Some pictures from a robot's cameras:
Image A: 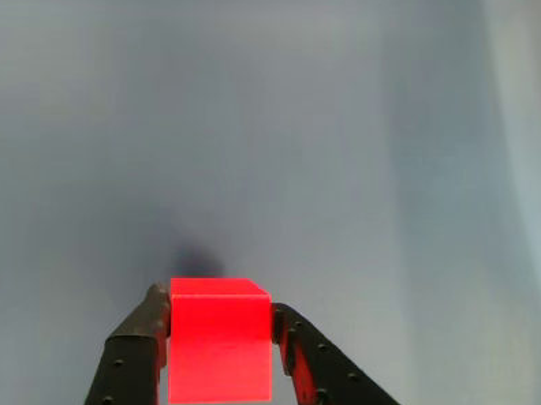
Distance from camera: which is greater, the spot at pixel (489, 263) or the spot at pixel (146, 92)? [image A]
The spot at pixel (489, 263).
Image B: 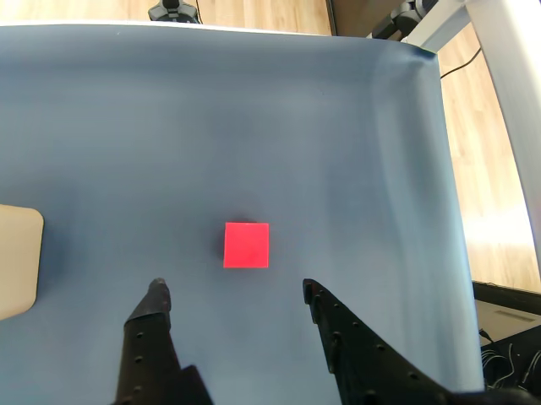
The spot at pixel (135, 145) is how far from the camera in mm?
Around 197 mm.
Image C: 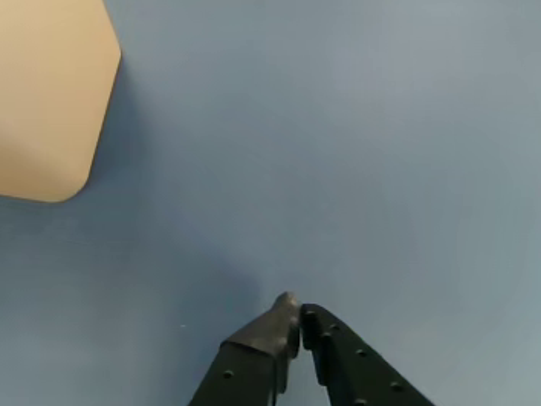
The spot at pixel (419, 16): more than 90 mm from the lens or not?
Yes.
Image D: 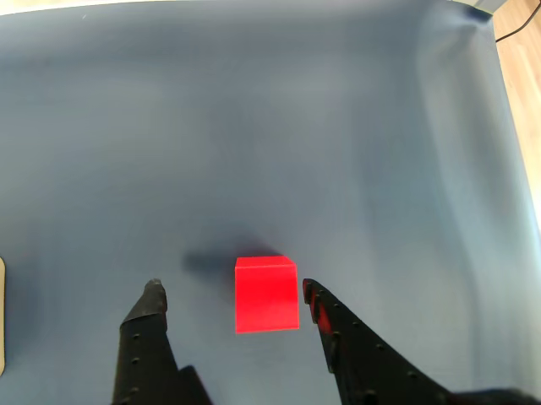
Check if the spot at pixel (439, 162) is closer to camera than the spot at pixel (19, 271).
No.
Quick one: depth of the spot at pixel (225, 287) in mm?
Around 190 mm.
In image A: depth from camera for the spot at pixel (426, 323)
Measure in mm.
Around 239 mm.
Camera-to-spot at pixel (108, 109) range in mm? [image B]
Around 197 mm.
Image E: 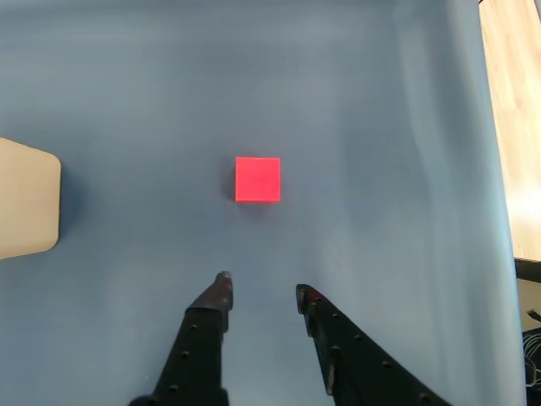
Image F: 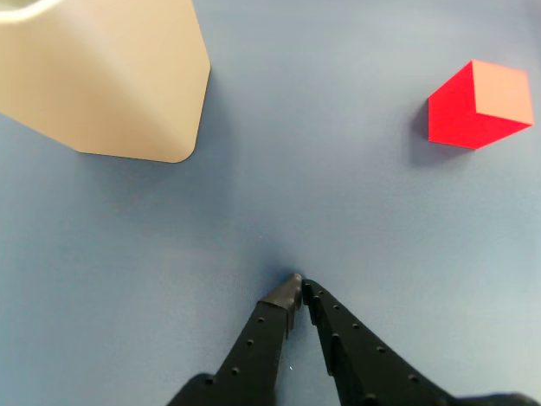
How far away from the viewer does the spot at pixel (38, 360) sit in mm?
Around 149 mm.
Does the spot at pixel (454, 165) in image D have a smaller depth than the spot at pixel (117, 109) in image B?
No.
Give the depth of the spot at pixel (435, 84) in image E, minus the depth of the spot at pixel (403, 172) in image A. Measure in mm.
-40 mm.
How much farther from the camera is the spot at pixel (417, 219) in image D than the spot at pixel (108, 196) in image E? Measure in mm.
34 mm.
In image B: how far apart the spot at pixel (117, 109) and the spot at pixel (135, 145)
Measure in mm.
Around 24 mm.
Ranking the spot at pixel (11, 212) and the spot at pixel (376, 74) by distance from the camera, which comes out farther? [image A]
The spot at pixel (376, 74).
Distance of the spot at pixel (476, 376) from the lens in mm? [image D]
Around 202 mm.
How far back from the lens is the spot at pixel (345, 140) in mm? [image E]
Around 203 mm.
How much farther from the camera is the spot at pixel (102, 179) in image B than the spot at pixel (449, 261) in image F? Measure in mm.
50 mm.
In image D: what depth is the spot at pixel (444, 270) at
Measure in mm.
Around 214 mm.
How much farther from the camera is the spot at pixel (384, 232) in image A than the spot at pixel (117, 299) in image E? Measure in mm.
61 mm.
